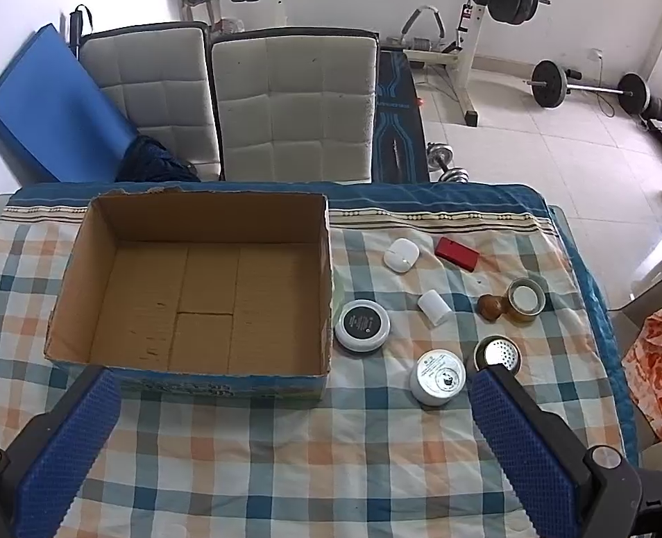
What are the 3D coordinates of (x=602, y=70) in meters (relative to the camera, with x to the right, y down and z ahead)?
(1.868, -1.279, 2.219)

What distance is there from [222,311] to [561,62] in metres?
2.697

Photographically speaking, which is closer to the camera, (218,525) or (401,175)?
(218,525)

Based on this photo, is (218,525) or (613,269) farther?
(613,269)

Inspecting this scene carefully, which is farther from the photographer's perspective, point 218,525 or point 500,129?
point 500,129

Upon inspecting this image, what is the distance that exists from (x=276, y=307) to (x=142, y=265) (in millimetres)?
216

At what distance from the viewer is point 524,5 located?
1.530m

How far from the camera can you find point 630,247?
5.424 feet

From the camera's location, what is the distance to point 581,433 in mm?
493

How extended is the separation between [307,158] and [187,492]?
0.857 meters

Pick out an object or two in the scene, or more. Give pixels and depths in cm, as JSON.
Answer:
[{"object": "cardboard box", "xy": [189, 291], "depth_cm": 58.5}, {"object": "checked cloth", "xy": [293, 500], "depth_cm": 44.7}]

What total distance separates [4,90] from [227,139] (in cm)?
55.6

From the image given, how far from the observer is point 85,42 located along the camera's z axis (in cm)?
86.2

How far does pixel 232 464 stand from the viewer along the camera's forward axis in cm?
46.5

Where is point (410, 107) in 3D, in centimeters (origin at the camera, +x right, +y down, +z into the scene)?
(35.8, -70.0, 175.6)

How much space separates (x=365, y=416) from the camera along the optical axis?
1.679 feet

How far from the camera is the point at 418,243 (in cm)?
65.5

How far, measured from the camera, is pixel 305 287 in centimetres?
60.3
